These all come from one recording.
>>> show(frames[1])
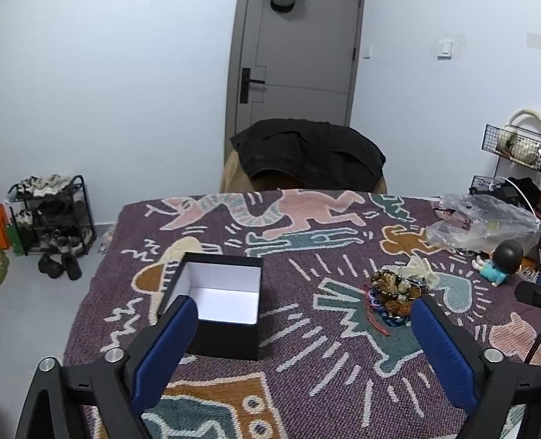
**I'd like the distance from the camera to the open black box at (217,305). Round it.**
0.34m

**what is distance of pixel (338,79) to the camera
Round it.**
1.70m

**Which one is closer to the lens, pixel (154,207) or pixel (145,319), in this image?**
pixel (145,319)

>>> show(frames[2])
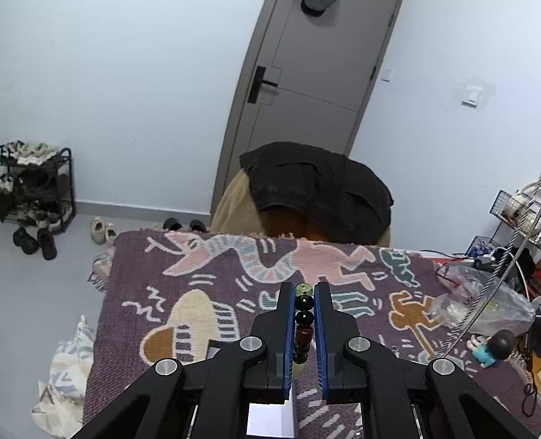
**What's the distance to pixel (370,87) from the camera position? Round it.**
1.65m

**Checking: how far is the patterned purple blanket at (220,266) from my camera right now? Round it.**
0.50m

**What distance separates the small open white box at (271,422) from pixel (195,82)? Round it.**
1.62m

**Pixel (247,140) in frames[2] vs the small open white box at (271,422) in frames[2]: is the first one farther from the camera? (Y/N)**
Y

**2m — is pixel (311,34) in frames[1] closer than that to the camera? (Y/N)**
Y

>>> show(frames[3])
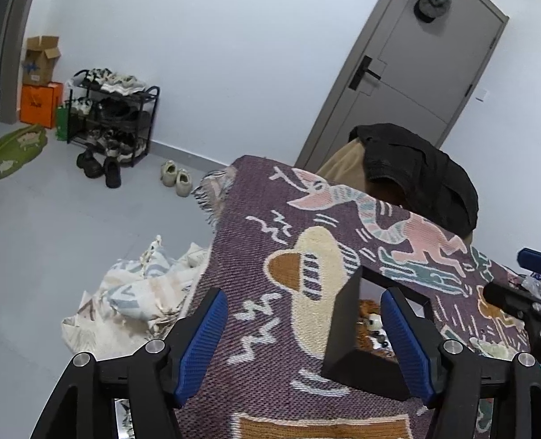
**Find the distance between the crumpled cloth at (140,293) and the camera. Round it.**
0.39m

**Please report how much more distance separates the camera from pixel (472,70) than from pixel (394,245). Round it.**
0.80m

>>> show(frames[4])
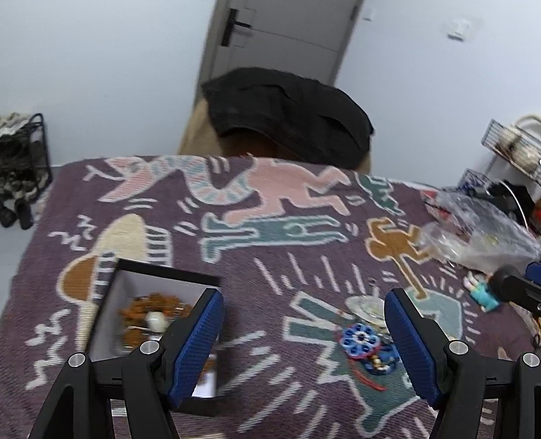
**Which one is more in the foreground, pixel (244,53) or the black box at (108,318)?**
the black box at (108,318)

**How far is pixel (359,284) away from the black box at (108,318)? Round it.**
0.30m

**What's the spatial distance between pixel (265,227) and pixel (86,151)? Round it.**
1.66m

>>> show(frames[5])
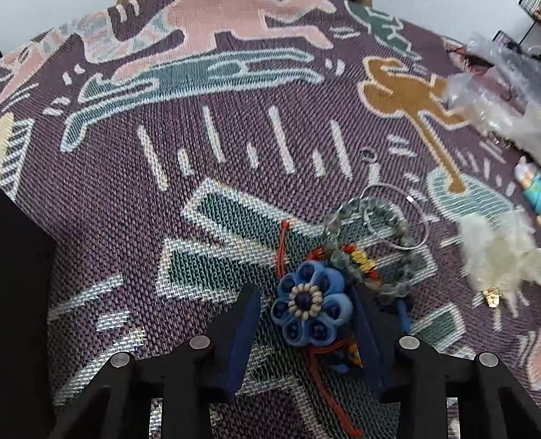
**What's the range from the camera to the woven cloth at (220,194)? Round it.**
0.15m

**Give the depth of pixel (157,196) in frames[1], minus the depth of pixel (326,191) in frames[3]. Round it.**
1.29m

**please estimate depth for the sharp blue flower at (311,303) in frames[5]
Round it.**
0.11m

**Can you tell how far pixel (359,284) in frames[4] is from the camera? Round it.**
0.35m

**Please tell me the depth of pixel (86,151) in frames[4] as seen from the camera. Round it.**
1.45m

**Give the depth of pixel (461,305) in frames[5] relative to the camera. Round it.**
0.14m

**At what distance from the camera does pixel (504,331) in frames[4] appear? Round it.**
0.30m

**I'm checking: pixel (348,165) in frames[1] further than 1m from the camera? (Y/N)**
N

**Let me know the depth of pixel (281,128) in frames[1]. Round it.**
0.82m

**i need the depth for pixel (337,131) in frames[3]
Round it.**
1.65m

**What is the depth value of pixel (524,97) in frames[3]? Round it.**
0.90m

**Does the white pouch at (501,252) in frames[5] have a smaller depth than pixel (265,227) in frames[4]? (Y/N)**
Y

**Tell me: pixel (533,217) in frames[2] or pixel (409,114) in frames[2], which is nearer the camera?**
pixel (533,217) in frames[2]

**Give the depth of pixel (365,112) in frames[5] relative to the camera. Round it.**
0.21m

